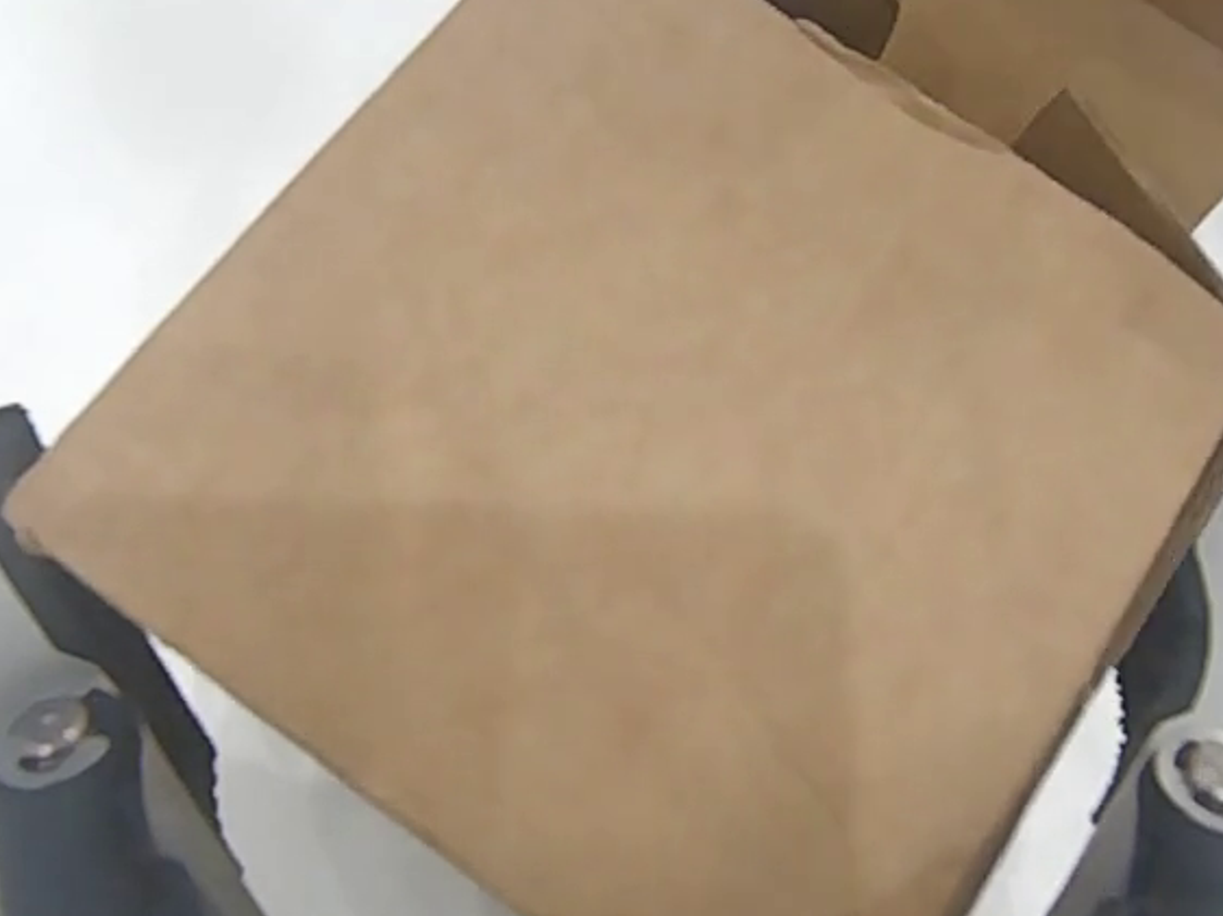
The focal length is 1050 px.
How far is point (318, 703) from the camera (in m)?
0.081
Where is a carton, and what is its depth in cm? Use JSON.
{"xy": [660, 490], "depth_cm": 8.9}
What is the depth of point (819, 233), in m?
0.099
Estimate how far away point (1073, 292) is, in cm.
10.1
